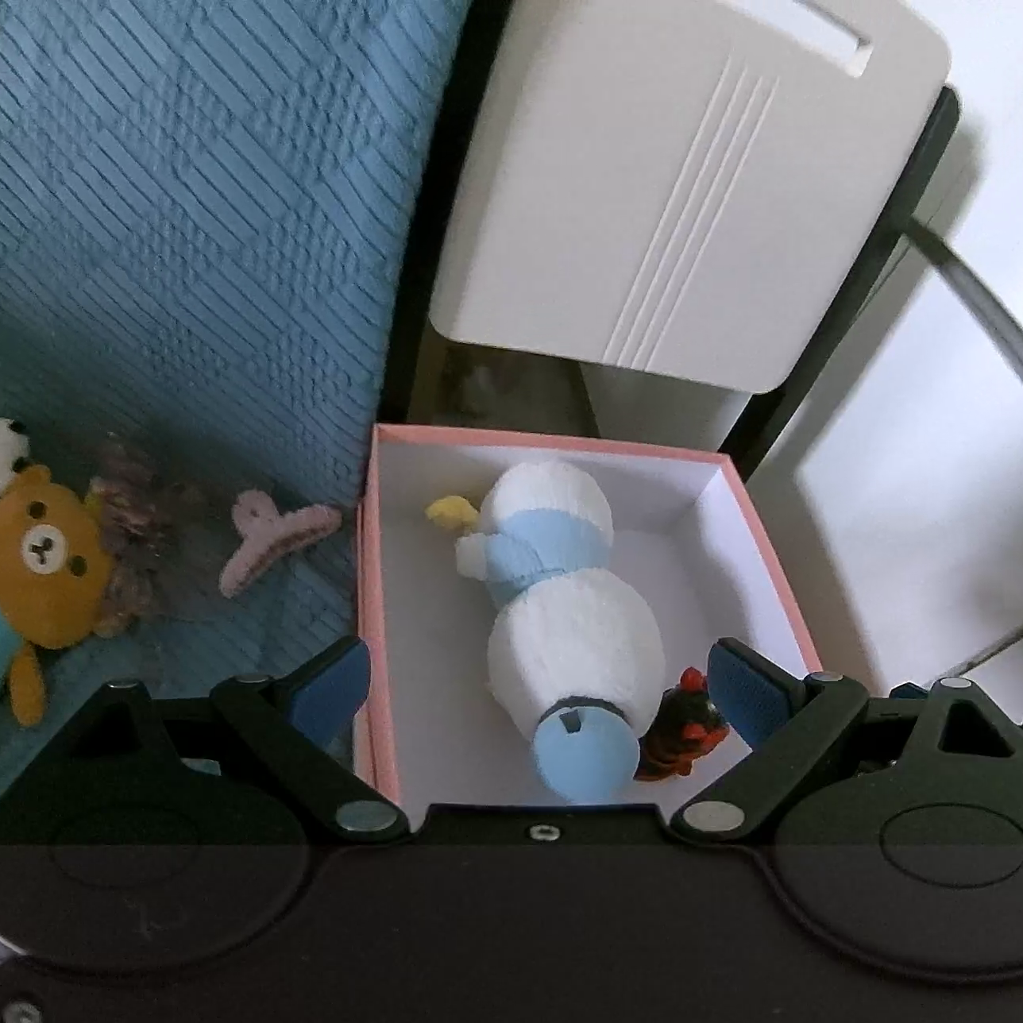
Operator: The white-and-blue plush located at (574, 643) — how wide is it in reality, in cm?
Robot: Around 11.7 centimetres, I'd say.
Operator: Need depth of the pink box from the camera. (in cm)
Robot: I'd say 59.0 centimetres.
Operator: What distance is there between the small red-black toy located at (689, 726) and the blue quilted cover located at (186, 187), in cm?
Robot: 49.3 centimetres or so.
Operator: Say how far the white-and-blue plush located at (574, 643) is from the pink box located at (693, 546). (in cm)
Robot: I'd say 24.8 centimetres.
Operator: the depth at the blue quilted cover, in cm?
Robot: About 28.1 centimetres.
